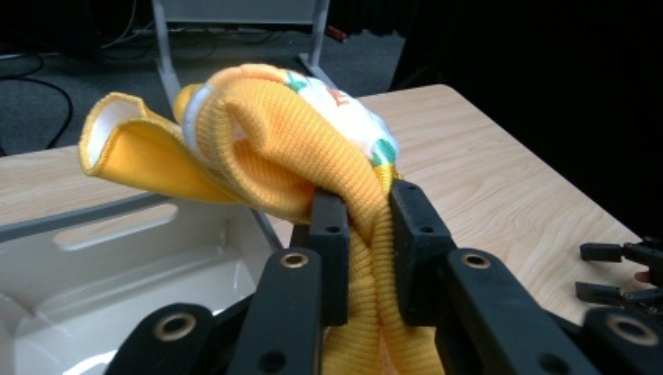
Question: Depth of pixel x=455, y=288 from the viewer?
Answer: 6.6 cm

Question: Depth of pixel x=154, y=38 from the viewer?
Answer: 171.3 cm

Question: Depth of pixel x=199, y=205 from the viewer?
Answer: 28.5 cm

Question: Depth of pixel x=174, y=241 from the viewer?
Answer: 29.8 cm

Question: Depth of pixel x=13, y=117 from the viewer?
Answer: 120.6 cm

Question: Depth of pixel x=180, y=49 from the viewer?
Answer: 173.4 cm

